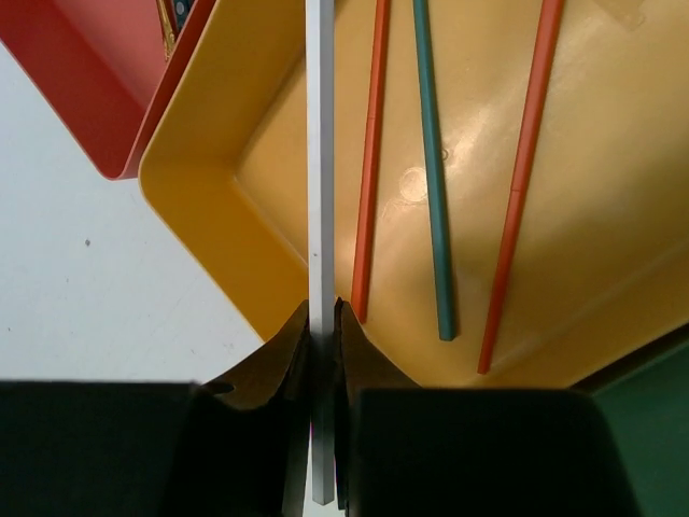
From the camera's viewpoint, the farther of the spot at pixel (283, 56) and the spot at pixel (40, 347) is the spot at pixel (40, 347).
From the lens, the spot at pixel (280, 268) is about 220 mm away.
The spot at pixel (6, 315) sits 439 mm from the camera.
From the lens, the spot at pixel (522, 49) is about 159 mm away.
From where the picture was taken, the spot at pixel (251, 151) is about 233 mm away.
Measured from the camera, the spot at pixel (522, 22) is 157 mm away.
